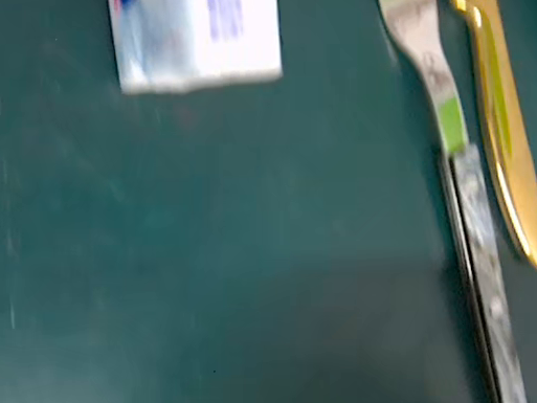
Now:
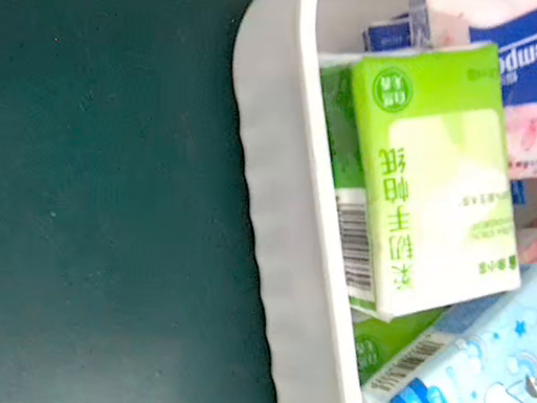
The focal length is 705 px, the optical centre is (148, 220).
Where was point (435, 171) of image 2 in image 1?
out of view
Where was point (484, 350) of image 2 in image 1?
out of view
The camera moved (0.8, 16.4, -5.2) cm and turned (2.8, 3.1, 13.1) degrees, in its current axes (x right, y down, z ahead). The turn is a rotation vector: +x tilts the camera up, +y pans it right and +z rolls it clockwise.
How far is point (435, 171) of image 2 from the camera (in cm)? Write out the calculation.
In image 1: out of view, so can't triangulate
Estimated depth ≈ 21.1 cm
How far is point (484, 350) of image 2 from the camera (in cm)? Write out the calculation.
In image 1: out of view, so can't triangulate
Estimated depth ≈ 22.3 cm
